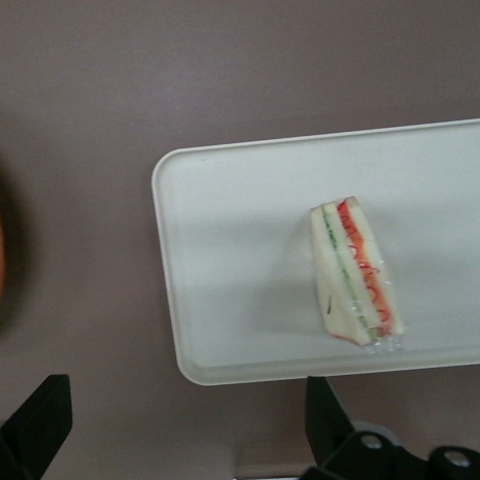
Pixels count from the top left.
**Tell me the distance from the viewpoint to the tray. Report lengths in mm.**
about 461 millimeters

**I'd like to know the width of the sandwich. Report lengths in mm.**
about 72 millimeters

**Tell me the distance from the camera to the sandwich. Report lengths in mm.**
about 365 millimeters

